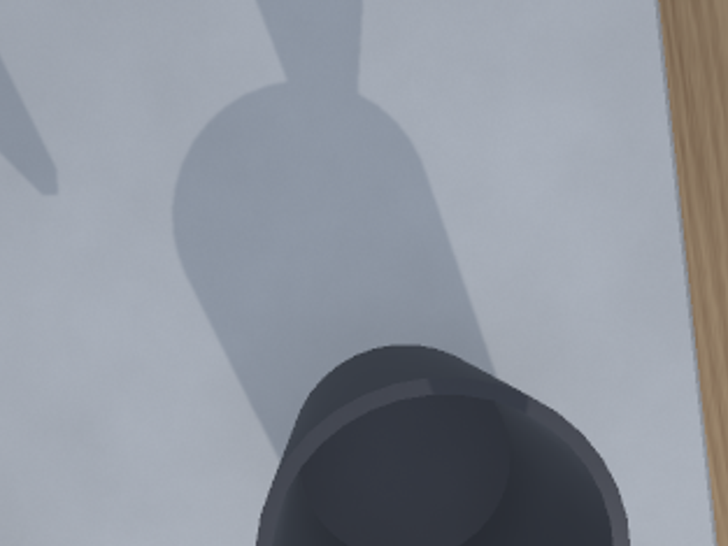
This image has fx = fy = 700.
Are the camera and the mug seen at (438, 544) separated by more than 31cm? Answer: no
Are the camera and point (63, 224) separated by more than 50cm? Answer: no
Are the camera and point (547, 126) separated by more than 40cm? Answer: no
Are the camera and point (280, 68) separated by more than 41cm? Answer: no
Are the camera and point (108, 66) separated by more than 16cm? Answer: yes
